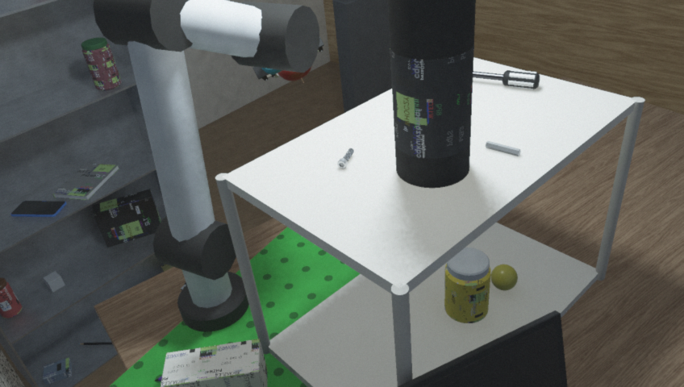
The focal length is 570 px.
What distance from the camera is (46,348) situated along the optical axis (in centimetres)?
213.5

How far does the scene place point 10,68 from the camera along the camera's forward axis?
5.716 ft

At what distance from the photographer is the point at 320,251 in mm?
1093

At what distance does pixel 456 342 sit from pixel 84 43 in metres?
1.431

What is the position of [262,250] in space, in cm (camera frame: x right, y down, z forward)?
(-15.5, 11.1, 111.3)

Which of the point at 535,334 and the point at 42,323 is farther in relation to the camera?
the point at 42,323

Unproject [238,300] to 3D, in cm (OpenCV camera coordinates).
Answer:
(-17.3, 17.9, 95.7)

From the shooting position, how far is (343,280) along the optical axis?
1023mm

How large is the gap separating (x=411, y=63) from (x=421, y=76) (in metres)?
0.017

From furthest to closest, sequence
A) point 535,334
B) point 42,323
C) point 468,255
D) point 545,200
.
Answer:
1. point 42,323
2. point 545,200
3. point 468,255
4. point 535,334

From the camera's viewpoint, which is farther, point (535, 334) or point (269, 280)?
point (269, 280)

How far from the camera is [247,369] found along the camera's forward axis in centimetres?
79.4

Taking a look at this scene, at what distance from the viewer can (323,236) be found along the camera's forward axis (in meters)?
0.604

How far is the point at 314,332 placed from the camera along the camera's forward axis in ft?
2.986

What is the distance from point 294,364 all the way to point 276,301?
15.8 centimetres

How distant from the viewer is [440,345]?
2.839 ft

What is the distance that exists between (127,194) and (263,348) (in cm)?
149.3
